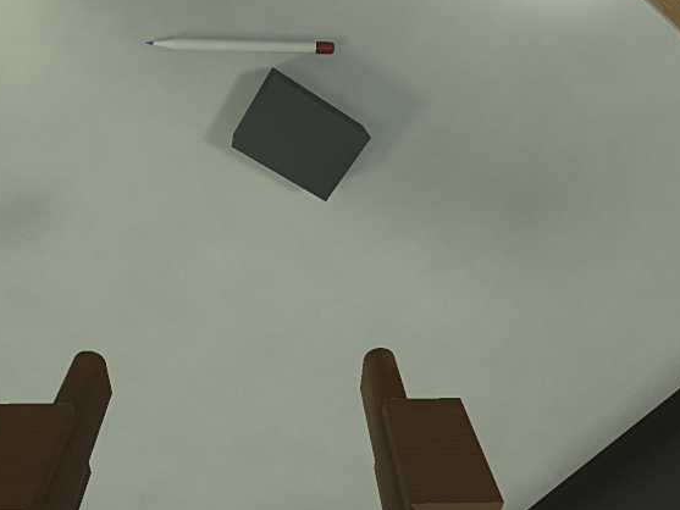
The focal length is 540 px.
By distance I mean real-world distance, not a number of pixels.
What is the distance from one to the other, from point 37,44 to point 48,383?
268mm

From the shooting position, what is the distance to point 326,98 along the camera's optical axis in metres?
0.346

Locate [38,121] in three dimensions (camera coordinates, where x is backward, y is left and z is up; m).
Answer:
(-0.324, 0.193, 0.085)

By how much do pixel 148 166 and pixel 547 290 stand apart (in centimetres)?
32.0

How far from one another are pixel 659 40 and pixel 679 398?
1.140ft

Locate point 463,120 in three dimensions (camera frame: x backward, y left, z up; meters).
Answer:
(-0.367, -0.080, 0.089)

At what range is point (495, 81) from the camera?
35.8 centimetres

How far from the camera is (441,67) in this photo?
348mm

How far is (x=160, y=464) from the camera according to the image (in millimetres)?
481

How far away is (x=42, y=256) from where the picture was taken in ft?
1.207

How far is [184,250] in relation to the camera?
1.254 feet

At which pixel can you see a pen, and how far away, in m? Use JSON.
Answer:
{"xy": [247, 45], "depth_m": 0.317}

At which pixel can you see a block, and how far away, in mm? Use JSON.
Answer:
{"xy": [299, 136], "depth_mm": 326}

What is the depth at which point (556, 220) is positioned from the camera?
0.414 m

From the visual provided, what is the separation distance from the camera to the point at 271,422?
47.4 centimetres

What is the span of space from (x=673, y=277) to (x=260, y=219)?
0.331 m
